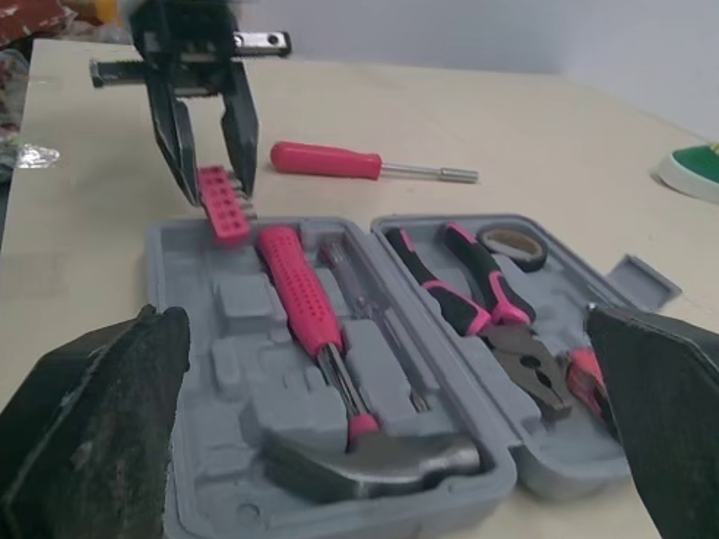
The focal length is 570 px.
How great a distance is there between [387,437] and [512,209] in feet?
0.921

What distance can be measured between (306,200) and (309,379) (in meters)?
0.191

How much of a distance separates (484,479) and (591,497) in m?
0.052

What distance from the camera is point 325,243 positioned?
32.7cm

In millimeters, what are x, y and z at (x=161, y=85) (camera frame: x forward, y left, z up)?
(294, 102, 96)

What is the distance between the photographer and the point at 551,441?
0.229m

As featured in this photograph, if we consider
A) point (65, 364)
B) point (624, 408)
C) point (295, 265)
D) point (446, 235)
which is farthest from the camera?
point (446, 235)

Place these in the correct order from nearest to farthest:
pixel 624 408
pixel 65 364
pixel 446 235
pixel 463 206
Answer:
pixel 65 364 < pixel 624 408 < pixel 446 235 < pixel 463 206

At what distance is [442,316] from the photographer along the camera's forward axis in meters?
0.276

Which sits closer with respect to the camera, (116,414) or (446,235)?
(116,414)

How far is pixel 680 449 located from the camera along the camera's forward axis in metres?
0.074

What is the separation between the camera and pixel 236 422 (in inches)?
8.33

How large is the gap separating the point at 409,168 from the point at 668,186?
27.4 centimetres

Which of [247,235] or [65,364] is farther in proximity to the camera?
[247,235]

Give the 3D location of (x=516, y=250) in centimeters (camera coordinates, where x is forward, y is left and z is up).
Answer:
(36.4, -9.9, 1.3)

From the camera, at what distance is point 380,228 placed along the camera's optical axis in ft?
1.129

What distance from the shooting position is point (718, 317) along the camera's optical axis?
35.1 cm

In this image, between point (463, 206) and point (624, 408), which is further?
point (463, 206)

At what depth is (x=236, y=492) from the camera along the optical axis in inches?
7.48

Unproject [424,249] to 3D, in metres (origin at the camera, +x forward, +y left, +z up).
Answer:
(0.344, -0.039, 0.013)

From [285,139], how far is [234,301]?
27.2 cm

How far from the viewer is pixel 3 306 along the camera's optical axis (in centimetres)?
25.9

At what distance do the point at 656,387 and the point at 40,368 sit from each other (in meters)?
0.080
